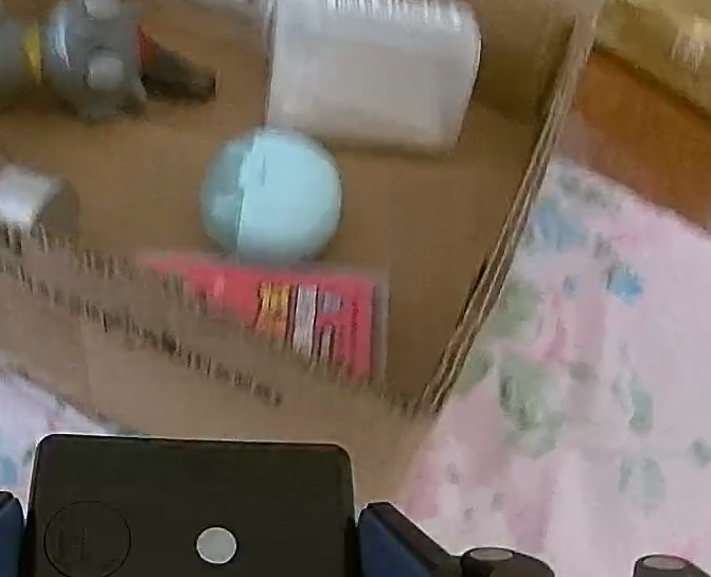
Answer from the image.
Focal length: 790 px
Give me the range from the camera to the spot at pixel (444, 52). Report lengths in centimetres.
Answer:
30.5
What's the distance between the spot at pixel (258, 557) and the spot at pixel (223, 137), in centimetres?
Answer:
23.4
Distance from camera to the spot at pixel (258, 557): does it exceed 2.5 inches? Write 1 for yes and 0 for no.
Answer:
1
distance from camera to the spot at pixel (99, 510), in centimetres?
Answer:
13.1
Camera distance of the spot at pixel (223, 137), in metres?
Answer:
0.333
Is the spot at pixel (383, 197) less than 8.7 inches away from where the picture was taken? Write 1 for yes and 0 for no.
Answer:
0
